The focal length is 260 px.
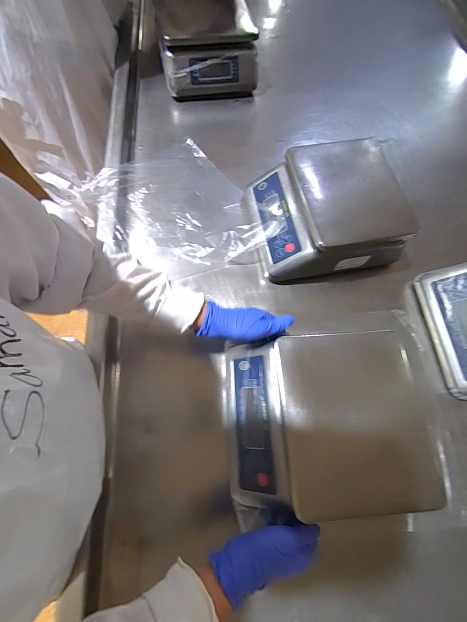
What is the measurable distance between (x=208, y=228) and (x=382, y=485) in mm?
500

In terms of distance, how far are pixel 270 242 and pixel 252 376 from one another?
0.845ft

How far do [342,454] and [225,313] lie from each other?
0.237 m

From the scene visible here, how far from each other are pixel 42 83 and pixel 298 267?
2.337 ft

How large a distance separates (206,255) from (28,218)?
0.310 meters

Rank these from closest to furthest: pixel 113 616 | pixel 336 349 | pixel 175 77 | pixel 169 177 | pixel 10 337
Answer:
pixel 10 337, pixel 113 616, pixel 336 349, pixel 169 177, pixel 175 77

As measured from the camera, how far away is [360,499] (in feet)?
1.020

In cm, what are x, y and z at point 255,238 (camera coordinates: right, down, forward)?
(4.2, -14.2, 50.5)

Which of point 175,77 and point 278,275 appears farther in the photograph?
point 175,77

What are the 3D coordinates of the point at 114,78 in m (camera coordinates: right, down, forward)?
(-0.300, -0.587, 0.654)

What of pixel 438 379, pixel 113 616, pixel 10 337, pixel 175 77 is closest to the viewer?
pixel 10 337

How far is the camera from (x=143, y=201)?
52.8 centimetres

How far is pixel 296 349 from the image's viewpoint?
37.2 centimetres

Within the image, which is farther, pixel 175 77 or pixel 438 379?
pixel 175 77

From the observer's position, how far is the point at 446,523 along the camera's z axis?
40.5 cm

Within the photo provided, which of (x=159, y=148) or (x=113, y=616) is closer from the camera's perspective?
(x=113, y=616)

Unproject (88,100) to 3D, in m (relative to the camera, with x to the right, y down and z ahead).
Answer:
(-0.367, -0.534, 0.656)

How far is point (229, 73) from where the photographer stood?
2.128 ft

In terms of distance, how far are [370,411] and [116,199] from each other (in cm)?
57.2

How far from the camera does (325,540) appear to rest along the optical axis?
1.301 feet

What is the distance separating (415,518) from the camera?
40.9cm

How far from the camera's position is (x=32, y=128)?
687mm

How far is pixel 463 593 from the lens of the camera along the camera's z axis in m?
0.371
